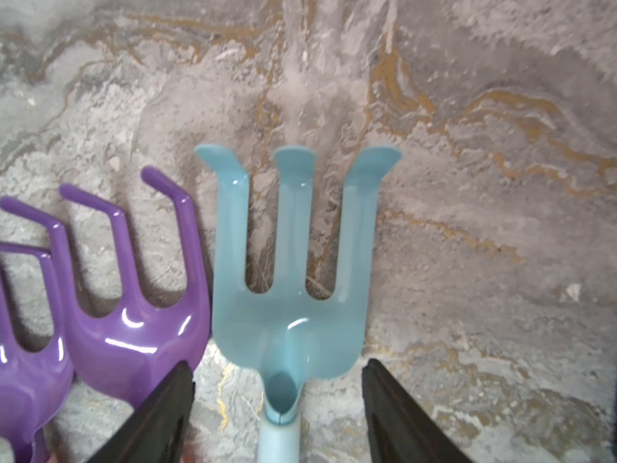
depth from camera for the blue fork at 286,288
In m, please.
About 0.111 meters
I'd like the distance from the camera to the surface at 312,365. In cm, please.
About 11.3 centimeters
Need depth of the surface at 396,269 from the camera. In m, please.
About 0.118 meters
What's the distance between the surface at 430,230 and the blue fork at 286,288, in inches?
About 2.6 inches
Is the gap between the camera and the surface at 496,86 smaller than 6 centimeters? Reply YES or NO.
NO
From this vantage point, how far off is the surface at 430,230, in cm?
About 11.6 centimeters
